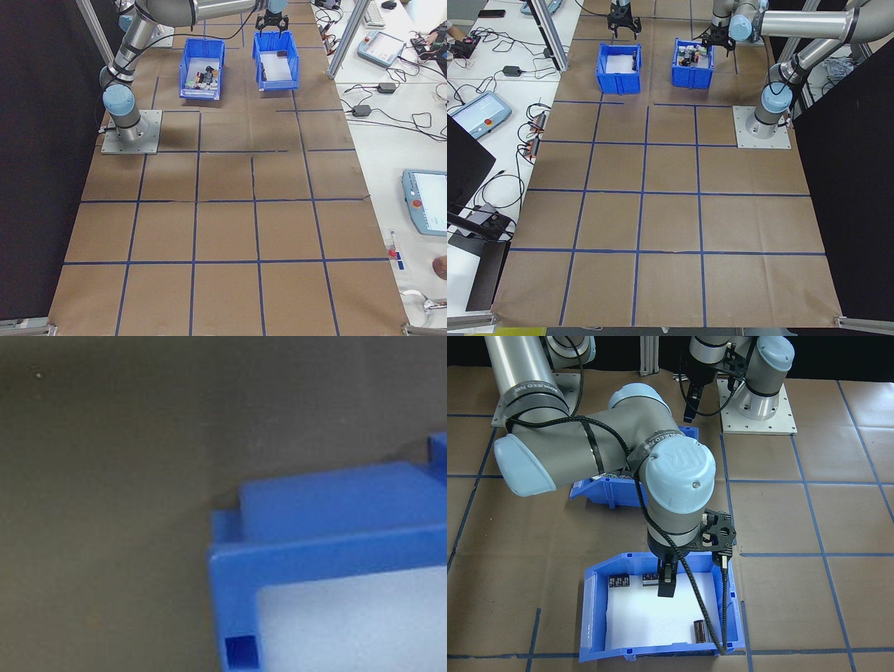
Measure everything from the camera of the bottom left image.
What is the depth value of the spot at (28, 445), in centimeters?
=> 33.9 cm
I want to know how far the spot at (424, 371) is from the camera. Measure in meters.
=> 0.335 m
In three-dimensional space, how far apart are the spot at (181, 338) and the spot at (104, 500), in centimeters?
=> 7.9 cm
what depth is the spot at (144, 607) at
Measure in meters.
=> 0.356 m
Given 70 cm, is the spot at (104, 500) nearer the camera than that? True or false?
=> true
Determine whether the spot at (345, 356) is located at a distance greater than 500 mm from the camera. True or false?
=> false
